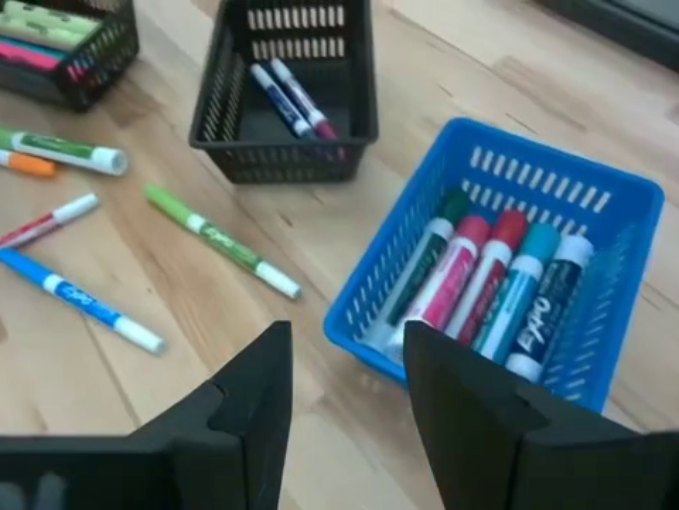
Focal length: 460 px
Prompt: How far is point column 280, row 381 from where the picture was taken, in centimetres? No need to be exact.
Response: About 8 centimetres.

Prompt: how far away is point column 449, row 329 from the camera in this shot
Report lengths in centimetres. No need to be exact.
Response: About 24 centimetres.

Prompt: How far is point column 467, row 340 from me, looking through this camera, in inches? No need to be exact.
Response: About 9 inches.

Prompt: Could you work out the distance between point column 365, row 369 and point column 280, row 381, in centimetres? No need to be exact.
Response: About 17 centimetres.

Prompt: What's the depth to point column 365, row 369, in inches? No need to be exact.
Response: About 10 inches.

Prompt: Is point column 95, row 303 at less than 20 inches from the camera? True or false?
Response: True.

